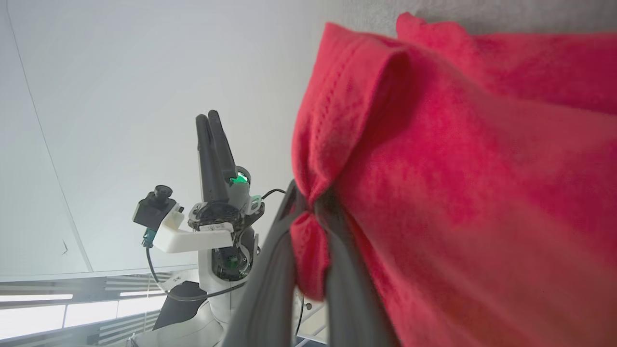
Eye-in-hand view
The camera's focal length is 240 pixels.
For the log: distance between the spot at (x=470, y=19) and the spot at (x=500, y=14)? [mm] Leave out the unit.
Answer: 19
Tell me the distance between the camera and the spot at (x=500, y=14). [mm] Leave out the unit.
Answer: 109
what is distance of the spot at (x=470, y=19) to the camera
[mm] Leave out the unit.
Answer: 125
